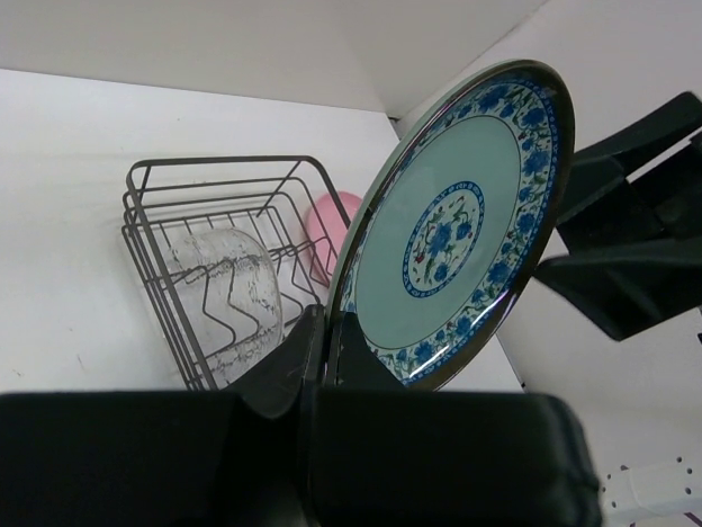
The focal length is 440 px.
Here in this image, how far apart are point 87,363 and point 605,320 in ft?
1.346

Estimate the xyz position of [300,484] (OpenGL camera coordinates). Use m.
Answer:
(-0.007, -0.032, -0.064)

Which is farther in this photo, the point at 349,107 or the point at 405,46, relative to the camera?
the point at 349,107

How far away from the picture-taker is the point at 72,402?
0.108 ft

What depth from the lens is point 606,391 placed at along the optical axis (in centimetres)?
87.6

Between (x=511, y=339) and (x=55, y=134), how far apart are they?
0.893 meters

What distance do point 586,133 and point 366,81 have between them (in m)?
0.420

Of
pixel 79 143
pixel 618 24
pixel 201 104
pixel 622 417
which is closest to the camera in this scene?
pixel 79 143

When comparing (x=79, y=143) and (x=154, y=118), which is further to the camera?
(x=154, y=118)

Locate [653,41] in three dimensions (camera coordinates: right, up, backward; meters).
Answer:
(0.504, 0.370, -0.735)

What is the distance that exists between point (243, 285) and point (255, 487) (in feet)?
1.645

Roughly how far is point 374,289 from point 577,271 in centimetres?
11.1

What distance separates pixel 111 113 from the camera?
1.681 ft

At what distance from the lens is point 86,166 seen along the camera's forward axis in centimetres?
46.6

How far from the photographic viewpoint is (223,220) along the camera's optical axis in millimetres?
561

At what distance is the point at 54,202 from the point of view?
1.411 feet

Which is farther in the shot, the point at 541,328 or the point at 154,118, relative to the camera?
the point at 541,328

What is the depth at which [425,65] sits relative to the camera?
2.791ft

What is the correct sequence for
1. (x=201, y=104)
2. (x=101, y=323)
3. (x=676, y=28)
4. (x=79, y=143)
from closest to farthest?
(x=101, y=323), (x=79, y=143), (x=201, y=104), (x=676, y=28)

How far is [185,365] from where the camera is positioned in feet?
1.472

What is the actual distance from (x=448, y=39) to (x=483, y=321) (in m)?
0.719

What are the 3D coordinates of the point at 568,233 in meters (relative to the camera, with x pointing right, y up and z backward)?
(0.141, 0.019, -0.286)

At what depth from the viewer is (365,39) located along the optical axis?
0.681 metres
